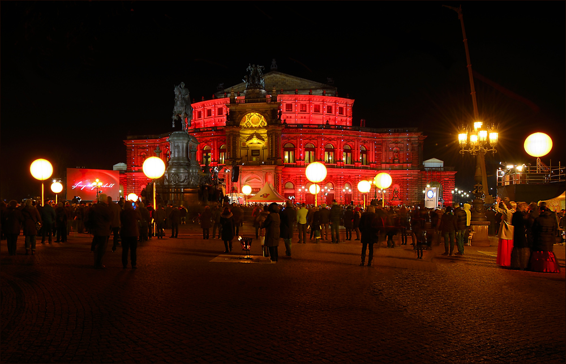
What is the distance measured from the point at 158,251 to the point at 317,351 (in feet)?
35.0

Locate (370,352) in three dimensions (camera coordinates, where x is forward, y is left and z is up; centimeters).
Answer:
(502, -101, -198)

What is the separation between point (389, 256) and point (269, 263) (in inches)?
168

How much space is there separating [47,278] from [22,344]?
4592 mm

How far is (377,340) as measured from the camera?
17.9 ft

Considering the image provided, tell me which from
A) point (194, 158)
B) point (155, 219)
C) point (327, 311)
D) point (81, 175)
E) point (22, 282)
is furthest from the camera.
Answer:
point (81, 175)

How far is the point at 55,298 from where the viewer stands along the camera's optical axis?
7527mm

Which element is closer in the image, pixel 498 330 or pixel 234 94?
pixel 498 330

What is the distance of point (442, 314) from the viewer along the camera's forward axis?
22.1 feet

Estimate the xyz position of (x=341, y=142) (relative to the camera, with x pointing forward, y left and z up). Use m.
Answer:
(63.19, -8.46, 5.78)

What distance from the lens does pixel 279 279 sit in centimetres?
948

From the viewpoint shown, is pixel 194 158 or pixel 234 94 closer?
pixel 194 158

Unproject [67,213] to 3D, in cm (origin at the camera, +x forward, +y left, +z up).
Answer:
(1872, 930, -134)

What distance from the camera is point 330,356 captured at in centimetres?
489

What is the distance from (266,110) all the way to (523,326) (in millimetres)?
54382

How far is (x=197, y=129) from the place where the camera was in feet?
215

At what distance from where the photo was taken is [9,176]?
51.3m

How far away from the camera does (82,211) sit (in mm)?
22531

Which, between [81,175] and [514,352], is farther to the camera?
[81,175]

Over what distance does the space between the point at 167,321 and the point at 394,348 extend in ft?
10.3

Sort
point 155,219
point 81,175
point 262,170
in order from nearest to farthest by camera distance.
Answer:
point 155,219 < point 81,175 < point 262,170

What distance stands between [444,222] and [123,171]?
65.6m

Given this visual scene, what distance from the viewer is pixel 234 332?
18.8 ft
